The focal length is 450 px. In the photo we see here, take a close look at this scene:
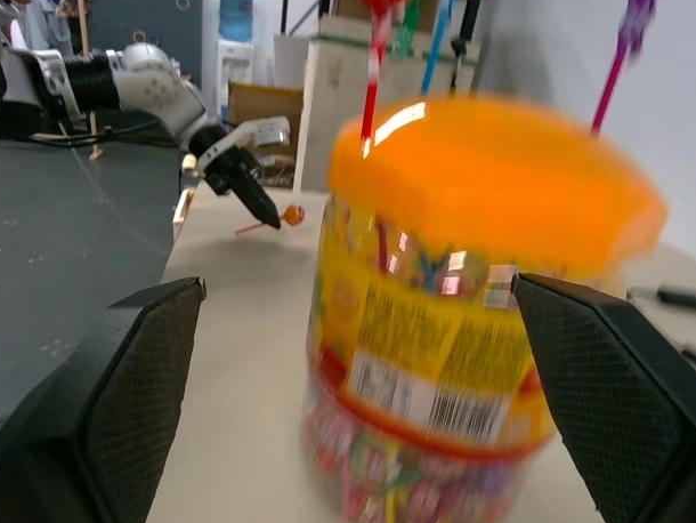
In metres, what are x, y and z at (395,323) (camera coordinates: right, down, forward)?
(0.018, 0.023, 0.170)

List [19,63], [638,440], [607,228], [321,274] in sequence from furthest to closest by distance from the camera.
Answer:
[19,63] > [321,274] > [607,228] > [638,440]

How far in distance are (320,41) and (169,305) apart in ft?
3.594

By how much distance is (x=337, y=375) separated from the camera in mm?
201

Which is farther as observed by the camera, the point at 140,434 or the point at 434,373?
the point at 434,373

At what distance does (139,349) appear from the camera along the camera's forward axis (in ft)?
0.225

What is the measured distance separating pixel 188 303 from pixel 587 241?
0.408ft

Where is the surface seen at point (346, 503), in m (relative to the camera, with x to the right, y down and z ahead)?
(-0.001, 0.130, 0.241)

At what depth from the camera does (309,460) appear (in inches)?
11.38

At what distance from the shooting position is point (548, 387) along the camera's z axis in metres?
0.089

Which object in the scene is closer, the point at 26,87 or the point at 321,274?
the point at 321,274

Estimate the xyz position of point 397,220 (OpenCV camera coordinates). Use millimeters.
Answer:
(17, -14, 157)

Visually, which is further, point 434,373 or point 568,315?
point 434,373

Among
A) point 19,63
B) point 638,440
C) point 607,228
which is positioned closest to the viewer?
point 638,440

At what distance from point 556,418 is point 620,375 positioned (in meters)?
0.024

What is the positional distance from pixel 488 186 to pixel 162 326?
10.6 cm

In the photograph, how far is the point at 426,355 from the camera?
168 mm

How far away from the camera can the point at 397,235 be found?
6.32 inches

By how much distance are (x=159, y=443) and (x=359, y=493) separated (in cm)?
18.4

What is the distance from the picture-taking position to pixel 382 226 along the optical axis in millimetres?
164

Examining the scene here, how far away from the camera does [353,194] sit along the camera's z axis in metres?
0.173

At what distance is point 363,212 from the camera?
170 millimetres
